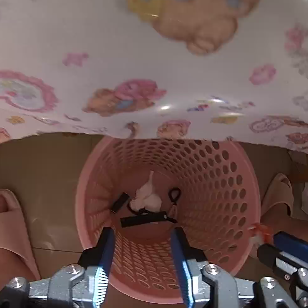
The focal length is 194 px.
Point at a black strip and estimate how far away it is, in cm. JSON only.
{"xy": [143, 219], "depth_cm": 42.8}
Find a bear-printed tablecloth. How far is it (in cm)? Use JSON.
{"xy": [111, 67], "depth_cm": 4.8}
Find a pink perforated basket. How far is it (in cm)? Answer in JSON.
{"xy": [221, 193], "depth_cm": 31.6}
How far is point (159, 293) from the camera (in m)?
0.22
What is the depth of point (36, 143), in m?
0.41
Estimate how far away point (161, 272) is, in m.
0.28
